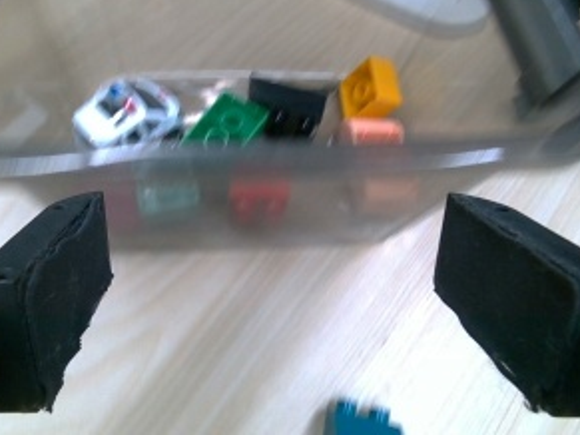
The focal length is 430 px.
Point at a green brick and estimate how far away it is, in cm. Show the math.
Pixel: (236, 122)
Edge pixels: (202, 117), (268, 117)
Size in the image = 268 − 202 = 66 px
True size ≈ 3.9 cm
Distance = focal length × true size ÷ size in the image = 430 × 3.9 ÷ 66 = 25.4 cm
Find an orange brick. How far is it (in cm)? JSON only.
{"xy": [369, 84], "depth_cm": 26.9}
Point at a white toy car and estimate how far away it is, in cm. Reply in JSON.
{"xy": [122, 112], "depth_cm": 23.8}
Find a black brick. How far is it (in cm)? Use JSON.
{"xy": [293, 104], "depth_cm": 25.5}
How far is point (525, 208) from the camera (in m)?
0.271
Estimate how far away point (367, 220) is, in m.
0.220
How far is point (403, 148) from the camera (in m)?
0.133
